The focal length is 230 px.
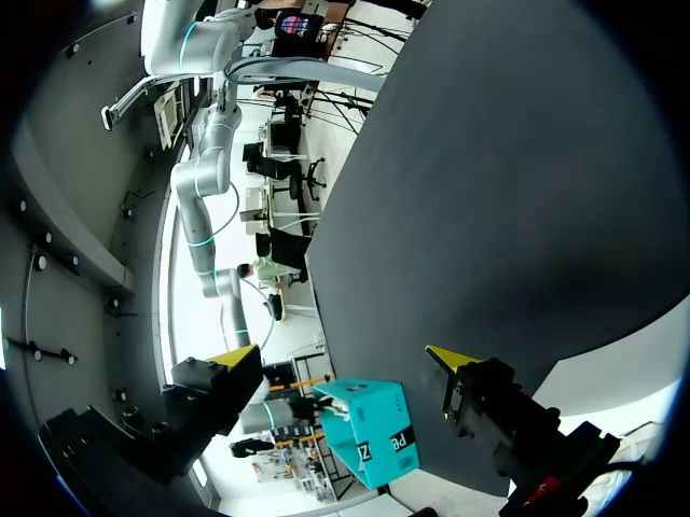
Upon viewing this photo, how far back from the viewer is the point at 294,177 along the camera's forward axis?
120.65 inches

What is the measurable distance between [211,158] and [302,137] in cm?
441.8

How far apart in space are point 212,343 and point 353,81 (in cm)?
335.9

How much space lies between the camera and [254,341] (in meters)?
2.940

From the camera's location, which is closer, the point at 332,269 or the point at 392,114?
the point at 392,114

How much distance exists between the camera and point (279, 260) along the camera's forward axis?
235.7 cm

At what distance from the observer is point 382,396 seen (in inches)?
19.15

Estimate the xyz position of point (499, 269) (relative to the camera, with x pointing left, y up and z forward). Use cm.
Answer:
(-22.6, -0.8, 27.2)

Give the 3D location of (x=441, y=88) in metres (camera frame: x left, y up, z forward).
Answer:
(-0.183, 0.326, 0.300)

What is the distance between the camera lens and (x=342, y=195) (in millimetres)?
755

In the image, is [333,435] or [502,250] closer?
[502,250]

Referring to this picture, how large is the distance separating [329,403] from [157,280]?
10.065ft

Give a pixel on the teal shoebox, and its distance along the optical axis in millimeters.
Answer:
(373, 432), 436 millimeters

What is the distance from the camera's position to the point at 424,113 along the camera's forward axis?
1.175ft

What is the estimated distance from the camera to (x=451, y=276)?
364mm

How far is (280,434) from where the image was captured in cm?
215.7

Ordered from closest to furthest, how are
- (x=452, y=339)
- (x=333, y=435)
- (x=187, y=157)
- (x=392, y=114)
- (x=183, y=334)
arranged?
(x=452, y=339), (x=392, y=114), (x=333, y=435), (x=183, y=334), (x=187, y=157)

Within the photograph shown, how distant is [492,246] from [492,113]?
205mm
